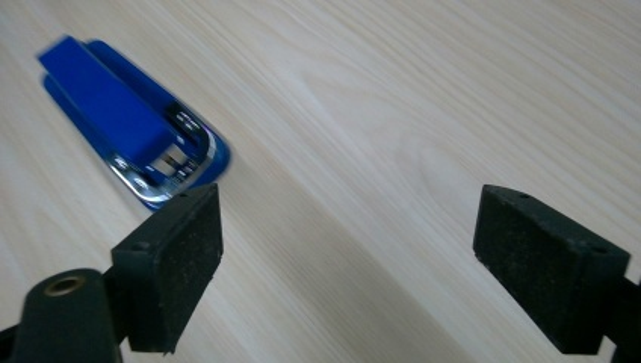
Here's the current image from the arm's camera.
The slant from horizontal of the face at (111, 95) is 4 degrees.
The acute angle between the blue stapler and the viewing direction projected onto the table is 45 degrees.
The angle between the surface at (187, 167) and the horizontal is 26 degrees.
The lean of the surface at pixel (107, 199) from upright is 90 degrees.
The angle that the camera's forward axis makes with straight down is 19 degrees.
